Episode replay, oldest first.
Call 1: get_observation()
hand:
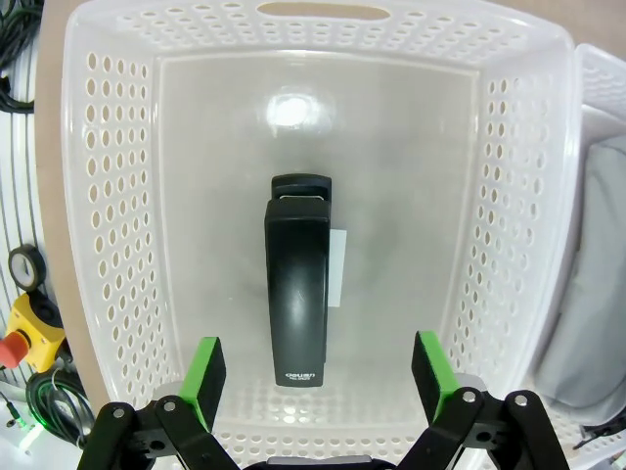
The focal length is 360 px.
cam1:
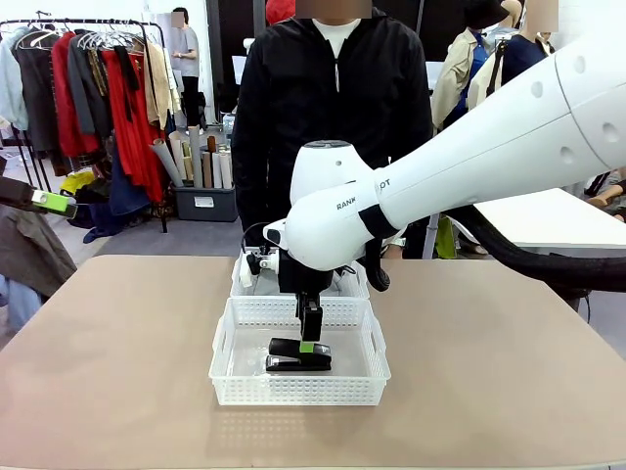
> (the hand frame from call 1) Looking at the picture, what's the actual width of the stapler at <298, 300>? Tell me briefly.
About 2.8 centimeters.
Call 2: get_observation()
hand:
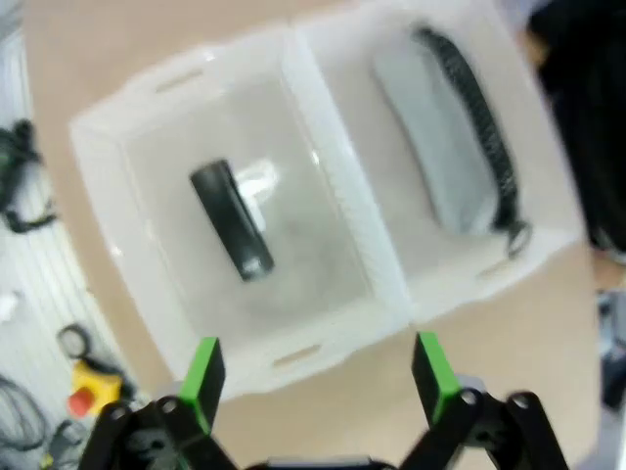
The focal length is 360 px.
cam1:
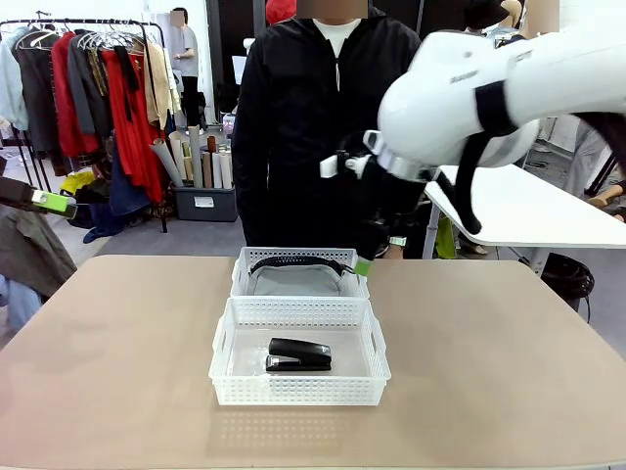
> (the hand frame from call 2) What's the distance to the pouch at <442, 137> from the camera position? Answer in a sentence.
Its depth is about 30.2 centimeters.
